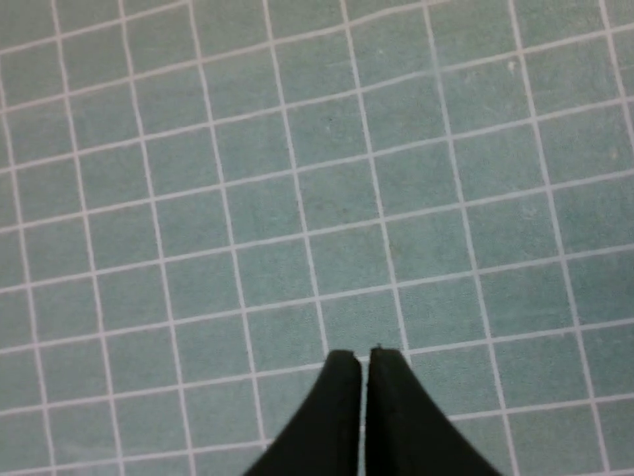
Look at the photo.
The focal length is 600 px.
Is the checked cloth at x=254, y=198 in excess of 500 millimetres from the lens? no
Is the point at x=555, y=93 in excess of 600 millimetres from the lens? no
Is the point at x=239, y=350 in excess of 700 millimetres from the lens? no
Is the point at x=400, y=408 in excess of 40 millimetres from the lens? yes
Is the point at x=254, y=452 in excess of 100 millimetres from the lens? yes
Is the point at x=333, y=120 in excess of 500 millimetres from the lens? no
